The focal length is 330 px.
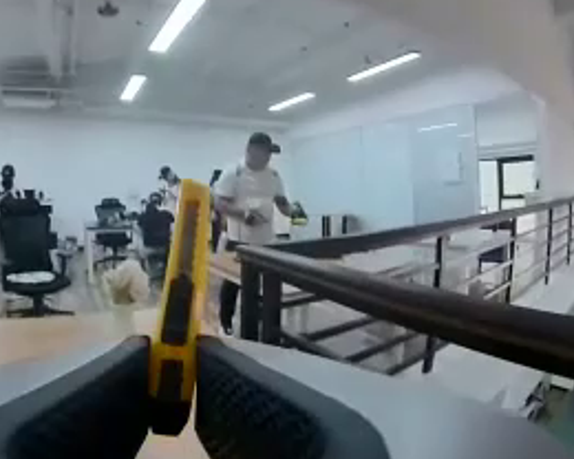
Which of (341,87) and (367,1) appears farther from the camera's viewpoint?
(341,87)

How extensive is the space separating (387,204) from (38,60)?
236.91 inches

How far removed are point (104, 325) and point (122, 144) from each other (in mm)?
4702

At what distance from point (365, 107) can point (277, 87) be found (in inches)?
68.03

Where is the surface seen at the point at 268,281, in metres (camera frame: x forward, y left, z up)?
(1.124, 0.058, -0.170)

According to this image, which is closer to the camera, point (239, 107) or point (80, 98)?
point (80, 98)

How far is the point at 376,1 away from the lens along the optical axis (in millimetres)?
1562

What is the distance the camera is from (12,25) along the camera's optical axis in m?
2.65

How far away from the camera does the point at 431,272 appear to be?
79.89 inches

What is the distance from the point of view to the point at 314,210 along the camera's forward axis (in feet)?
20.99

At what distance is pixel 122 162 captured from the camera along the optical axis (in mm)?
4907

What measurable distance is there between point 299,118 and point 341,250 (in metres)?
5.44

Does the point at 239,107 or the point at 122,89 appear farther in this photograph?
the point at 239,107

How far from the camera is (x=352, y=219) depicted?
19.469ft

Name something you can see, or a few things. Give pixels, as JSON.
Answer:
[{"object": "knife", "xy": [177, 274]}]

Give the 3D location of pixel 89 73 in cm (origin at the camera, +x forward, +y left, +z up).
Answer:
(440.2, 314.7, 254.3)

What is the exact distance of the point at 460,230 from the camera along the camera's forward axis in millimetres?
2135

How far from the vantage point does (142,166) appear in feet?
16.65
